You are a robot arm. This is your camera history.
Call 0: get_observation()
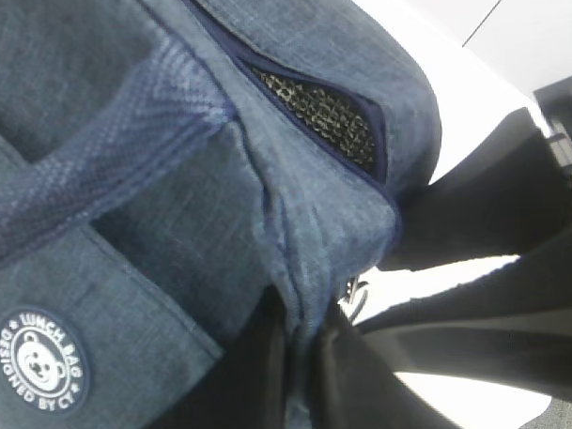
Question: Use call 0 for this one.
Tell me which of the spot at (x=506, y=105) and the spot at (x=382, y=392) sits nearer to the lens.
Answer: the spot at (x=382, y=392)

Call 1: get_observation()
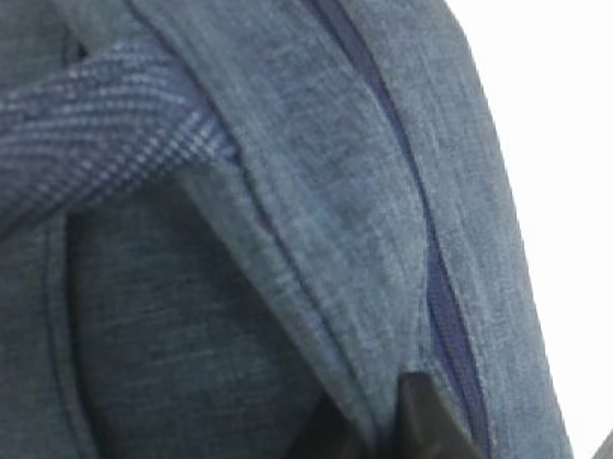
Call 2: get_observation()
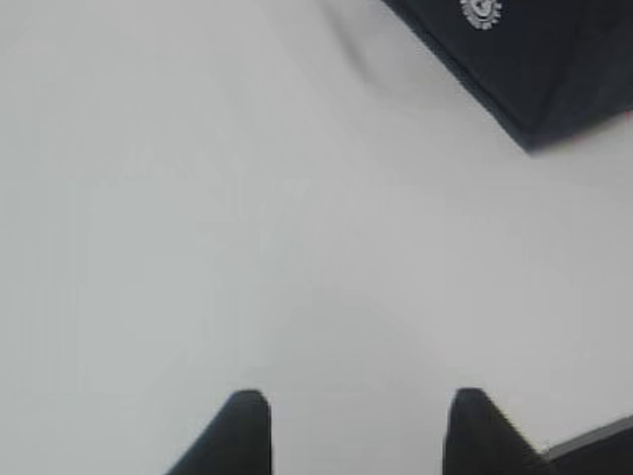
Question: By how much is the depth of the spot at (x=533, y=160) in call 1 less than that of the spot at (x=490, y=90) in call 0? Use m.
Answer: 0.088 metres

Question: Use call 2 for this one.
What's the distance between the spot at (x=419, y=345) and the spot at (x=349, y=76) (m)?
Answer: 0.204 metres

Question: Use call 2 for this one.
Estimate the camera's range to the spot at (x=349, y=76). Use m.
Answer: 0.517 metres

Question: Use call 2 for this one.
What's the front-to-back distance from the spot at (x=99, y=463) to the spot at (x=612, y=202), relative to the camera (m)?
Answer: 0.061 metres

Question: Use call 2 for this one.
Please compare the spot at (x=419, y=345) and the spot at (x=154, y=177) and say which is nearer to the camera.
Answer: the spot at (x=419, y=345)

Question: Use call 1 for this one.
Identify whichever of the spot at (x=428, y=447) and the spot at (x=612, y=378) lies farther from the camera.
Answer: the spot at (x=612, y=378)

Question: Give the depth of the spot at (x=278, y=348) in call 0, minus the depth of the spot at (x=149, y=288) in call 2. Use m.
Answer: -0.342 metres

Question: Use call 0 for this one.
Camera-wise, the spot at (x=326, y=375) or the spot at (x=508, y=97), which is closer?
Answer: the spot at (x=326, y=375)

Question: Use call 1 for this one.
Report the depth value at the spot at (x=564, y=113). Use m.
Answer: 0.508 metres

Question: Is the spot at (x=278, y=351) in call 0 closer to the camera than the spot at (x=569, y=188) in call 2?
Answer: yes

